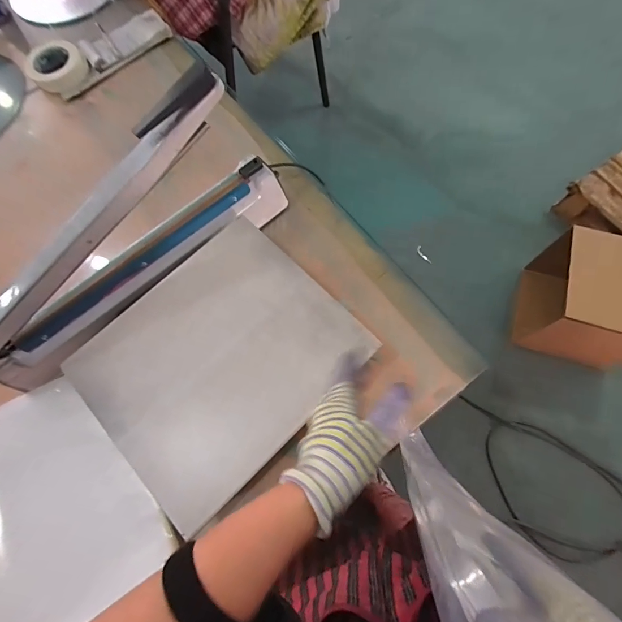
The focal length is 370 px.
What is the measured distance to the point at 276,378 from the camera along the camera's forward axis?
522 millimetres

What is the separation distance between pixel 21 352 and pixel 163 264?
0.743 ft

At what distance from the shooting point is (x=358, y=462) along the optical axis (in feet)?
0.908

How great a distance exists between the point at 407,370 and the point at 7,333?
557mm

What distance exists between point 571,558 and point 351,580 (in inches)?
43.82

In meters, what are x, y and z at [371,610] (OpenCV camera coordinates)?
(0.051, 0.253, 0.315)

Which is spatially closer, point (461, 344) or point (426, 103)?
point (461, 344)

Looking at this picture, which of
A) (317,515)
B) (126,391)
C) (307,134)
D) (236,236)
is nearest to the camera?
(317,515)

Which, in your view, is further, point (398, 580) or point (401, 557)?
point (401, 557)

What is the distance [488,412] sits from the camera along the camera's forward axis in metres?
1.215

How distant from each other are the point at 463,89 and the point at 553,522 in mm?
2382

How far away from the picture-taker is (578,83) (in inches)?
81.39

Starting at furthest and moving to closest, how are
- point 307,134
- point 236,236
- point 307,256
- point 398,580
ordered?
point 307,134 → point 307,256 → point 236,236 → point 398,580

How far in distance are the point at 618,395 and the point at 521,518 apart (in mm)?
571

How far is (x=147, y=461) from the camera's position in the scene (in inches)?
19.20

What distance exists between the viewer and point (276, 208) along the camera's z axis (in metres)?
0.641

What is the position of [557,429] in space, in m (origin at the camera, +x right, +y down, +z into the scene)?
(0.787, 0.378, 1.191)

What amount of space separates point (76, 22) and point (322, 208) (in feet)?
2.739

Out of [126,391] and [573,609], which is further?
[126,391]

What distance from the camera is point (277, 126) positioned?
1.681 m

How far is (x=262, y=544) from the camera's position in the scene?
245 mm

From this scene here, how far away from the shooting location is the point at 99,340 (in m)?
0.540

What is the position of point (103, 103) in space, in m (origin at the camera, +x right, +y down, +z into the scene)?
(-0.455, -0.457, 0.821)
